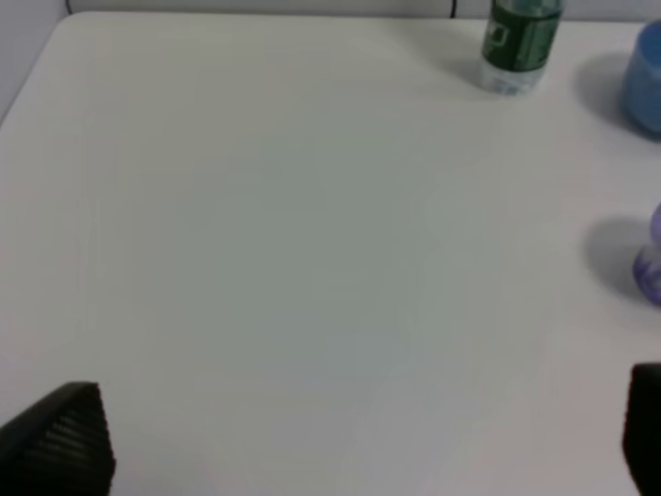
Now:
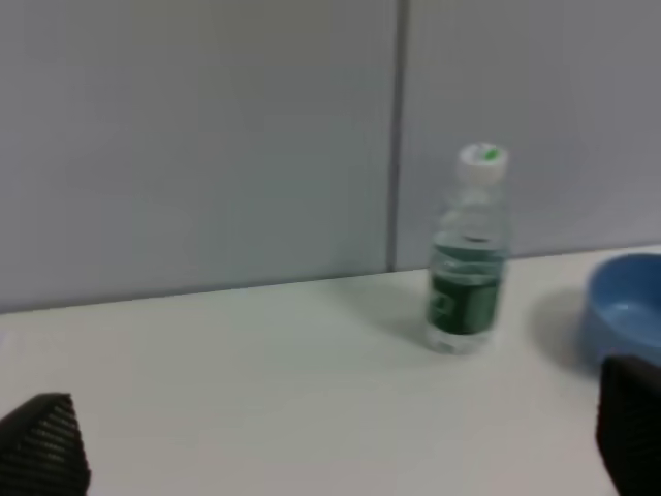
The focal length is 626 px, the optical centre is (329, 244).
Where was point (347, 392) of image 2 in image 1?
[400, 110]
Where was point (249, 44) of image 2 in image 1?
out of view
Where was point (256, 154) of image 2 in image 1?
out of view
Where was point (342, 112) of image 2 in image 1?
out of view
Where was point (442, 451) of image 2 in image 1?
[478, 158]
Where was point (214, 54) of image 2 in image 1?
out of view
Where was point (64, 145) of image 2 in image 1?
out of view
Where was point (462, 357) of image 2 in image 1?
[508, 93]
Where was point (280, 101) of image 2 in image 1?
out of view
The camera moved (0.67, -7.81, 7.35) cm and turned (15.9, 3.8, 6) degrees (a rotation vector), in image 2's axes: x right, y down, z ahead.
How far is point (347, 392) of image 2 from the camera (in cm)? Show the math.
Same point in image 1: (400, 110)
Lens distortion: small
Without the rotation = (400, 110) rotated by (-15.9, -3.8, -6) degrees = (352, 281)
Disparity in y = 281 - 392 = -111 px
Pixels from centre = 281 - 244 = 37 px
Depth = (focal length * move down - pixels from centre * move ahead) / disparity = (626 * (-7.81) - 37 * 7.35) / (-111) = (-4889.06 - 271.95) / (-111) = -5161.01 / (-111) = 46.5 cm
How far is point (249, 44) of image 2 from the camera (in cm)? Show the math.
Same point in image 1: out of view, so can't triangulate
Estimated depth ~ 49.3 cm
